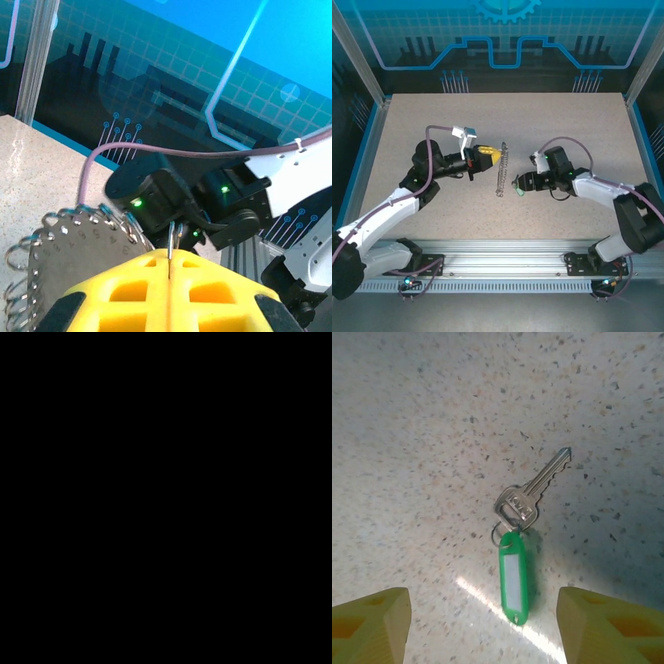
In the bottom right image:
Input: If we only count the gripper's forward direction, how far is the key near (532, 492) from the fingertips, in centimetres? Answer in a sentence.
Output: Projected onto the approach axis, the distance from the fingertips to the key near (532, 492) comes to 6.7 cm.
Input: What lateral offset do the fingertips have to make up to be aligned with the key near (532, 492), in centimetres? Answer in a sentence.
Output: The lateral shift required before the jaws line up with the key near (532, 492) is 2.7 cm to the right.
